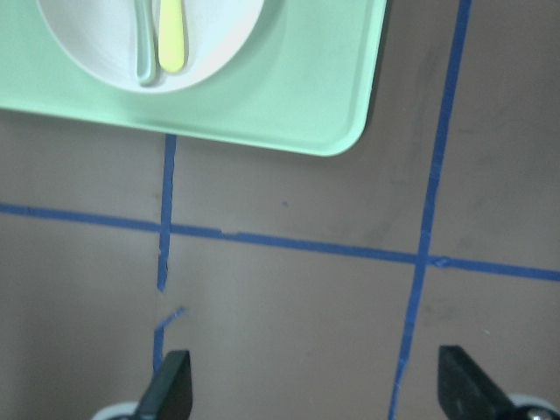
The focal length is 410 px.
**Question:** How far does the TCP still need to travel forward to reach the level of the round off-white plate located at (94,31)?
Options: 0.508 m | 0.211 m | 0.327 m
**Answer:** 0.211 m

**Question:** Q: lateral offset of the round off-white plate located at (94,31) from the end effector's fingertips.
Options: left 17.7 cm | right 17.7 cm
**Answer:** left 17.7 cm

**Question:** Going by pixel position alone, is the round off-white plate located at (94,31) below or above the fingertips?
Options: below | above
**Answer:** above

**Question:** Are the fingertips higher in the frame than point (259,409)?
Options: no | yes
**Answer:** yes

